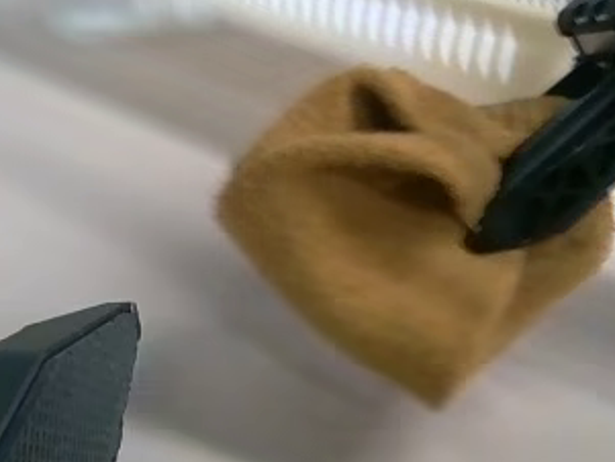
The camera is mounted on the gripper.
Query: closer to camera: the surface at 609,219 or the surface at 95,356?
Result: Comparing how far the surface at 609,219 and the surface at 95,356 are from the camera, the nearer is the surface at 95,356.
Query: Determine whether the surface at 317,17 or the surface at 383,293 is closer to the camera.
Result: The nearer to the camera, of the surface at 317,17 and the surface at 383,293, is the surface at 383,293.
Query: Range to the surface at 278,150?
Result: The estimated depth of the surface at 278,150 from the camera is 18.9cm.
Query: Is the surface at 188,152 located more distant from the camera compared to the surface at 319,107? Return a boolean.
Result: True
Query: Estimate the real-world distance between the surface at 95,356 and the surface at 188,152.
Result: A string stretched from the surface at 95,356 to the surface at 188,152 would measure 30.9cm.
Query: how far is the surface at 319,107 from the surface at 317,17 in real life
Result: Straight-line distance, the surface at 317,17 to the surface at 319,107: 18.2cm.
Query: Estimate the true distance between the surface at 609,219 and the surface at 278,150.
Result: The distance separating the surface at 609,219 and the surface at 278,150 is roughly 9.6cm.
